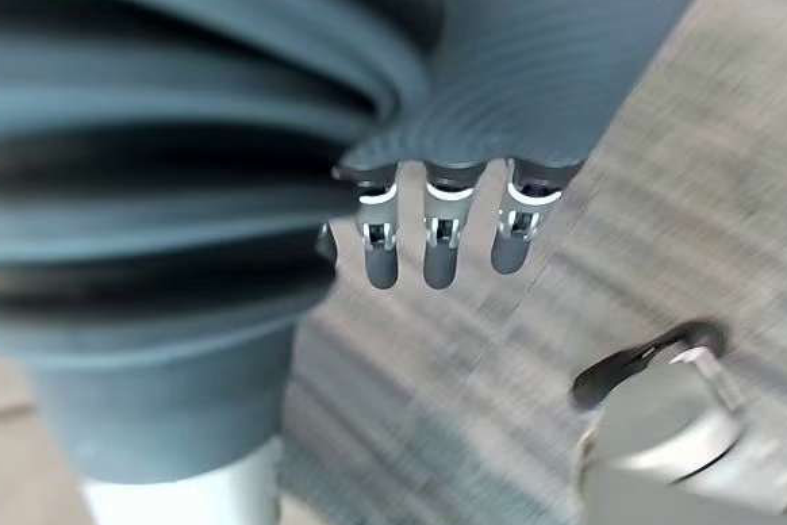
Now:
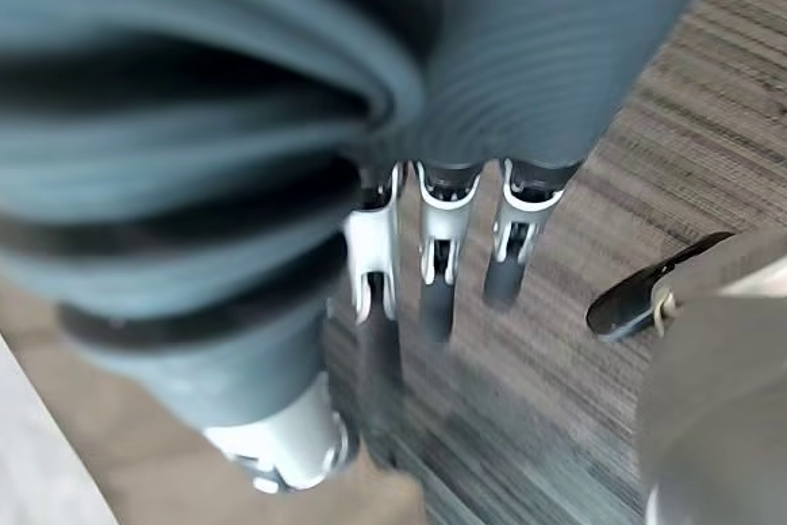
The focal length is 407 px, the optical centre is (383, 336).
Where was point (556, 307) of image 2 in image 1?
[540, 377]
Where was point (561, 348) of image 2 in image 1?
[544, 421]
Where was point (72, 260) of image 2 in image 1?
moved
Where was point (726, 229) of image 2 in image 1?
[703, 318]
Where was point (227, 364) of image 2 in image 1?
moved
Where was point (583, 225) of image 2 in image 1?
[564, 300]
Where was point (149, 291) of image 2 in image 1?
moved
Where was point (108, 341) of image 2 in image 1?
on the gripper
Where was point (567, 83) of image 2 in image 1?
on the gripper
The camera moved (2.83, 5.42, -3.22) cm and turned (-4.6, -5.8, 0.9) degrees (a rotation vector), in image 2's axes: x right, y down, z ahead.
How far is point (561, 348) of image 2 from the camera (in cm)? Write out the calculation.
In image 1: (544, 421)
Lens distortion: small
With the camera's turn undone = (544, 421) rotated by (4.6, 5.8, -0.9) degrees = (592, 388)
Shift in y = 388 - 348 = 40 px
Pixels from centre = 388 - 336 = 52 px
Depth = (focal length * move down - pixels from centre * move ahead) / shift = (407 * 5.42 - 52 * (-3.22)) / 40 = (2205.94 - (-167.44)) / 40 = 2373.38 / 40 = 59.3 cm
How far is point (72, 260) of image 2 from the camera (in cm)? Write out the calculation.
In image 1: it moved, so can't triangulate
Depth: about 4.9 cm
